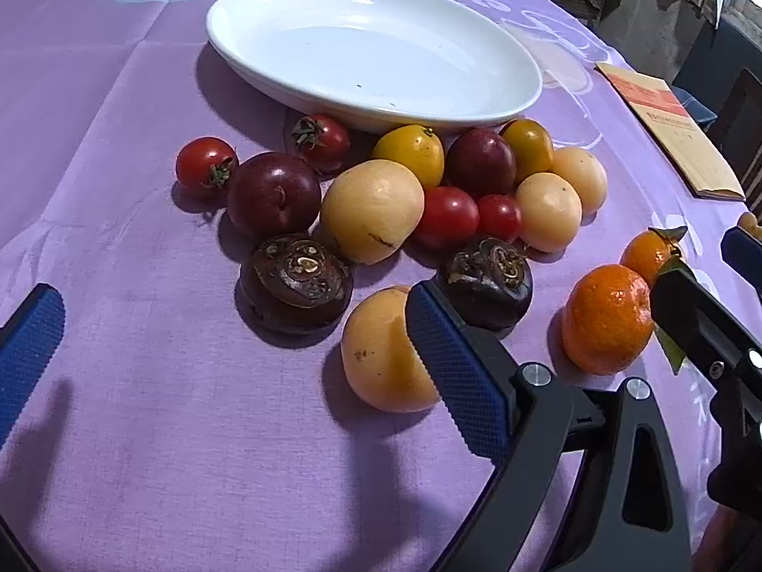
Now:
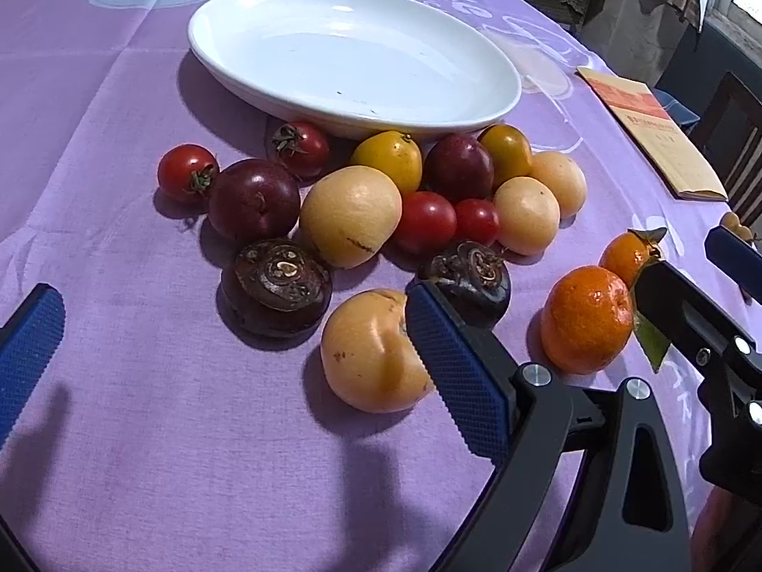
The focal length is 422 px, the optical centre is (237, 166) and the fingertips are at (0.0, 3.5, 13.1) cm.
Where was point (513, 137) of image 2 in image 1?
[535, 132]
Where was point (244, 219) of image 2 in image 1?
[264, 213]
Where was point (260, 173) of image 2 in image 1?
[279, 166]
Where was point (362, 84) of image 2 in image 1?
[381, 77]
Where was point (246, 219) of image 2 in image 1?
[265, 214]
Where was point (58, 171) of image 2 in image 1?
[73, 165]
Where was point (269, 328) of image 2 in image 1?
[287, 325]
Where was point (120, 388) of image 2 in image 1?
[131, 385]
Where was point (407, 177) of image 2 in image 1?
[428, 171]
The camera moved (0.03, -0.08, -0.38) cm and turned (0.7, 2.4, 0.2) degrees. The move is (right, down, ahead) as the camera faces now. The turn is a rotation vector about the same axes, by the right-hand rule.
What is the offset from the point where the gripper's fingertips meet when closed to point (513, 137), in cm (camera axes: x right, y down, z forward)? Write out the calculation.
In image 1: (535, 132)
Lens distortion: too large to triangulate
Depth ≈ 20.6 cm
Right of the camera ≈ 16.0 cm
Down from the camera ≈ -1.7 cm
From the fingertips = (right, down, depth) − fingertips = (16.0, -1.7, 20.6) − (0.0, 3.5, 13.1) = (16.0, -5.2, 7.5) cm
Between the fingers? no
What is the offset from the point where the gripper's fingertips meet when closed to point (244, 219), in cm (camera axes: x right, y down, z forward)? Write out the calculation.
In image 1: (264, 213)
Lens distortion: small
Without the rotation = (264, 213) rotated by (-0.7, -2.4, -0.2) degrees = (246, 218)
Disparity in x = 246 − 244 = 2 px, too small to triangulate
Depth ≈ 17.0 cm
Right of the camera = (x − centre x) × depth ÷ focal length = (244 − 237) × 17.0 ÷ 422 = 0.3 cm
Down from the camera = (y − centre y) × depth ÷ focal length = (219 − 166) × 17.0 ÷ 422 = 2.1 cm
From the fingertips = (right, down, depth) − fingertips = (0.3, 2.1, 17.0) − (0.0, 3.5, 13.1) = (0.3, -1.4, 3.9) cm
Between the fingers? no
